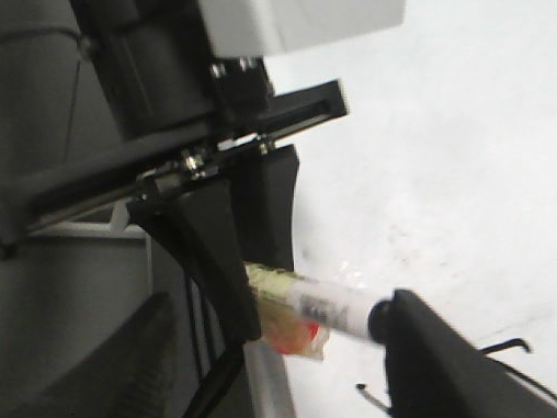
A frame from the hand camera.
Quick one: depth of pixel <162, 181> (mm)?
Looking through the camera, pixel <162, 181> is about 211 millimeters away.
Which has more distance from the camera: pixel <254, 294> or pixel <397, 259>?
Checking pixel <397, 259> against pixel <254, 294>, the farther from the camera turns out to be pixel <397, 259>.
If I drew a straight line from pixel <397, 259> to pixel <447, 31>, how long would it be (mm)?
Pixel <447, 31> lies at a distance from pixel <397, 259> of about 189 millimeters.
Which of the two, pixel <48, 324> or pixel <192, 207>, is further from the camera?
Depth comparison of pixel <48, 324> and pixel <192, 207>: the farther is pixel <48, 324>.
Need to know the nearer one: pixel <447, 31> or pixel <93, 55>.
Of pixel <447, 31> and pixel <93, 55>, the lower depth value goes to pixel <93, 55>.
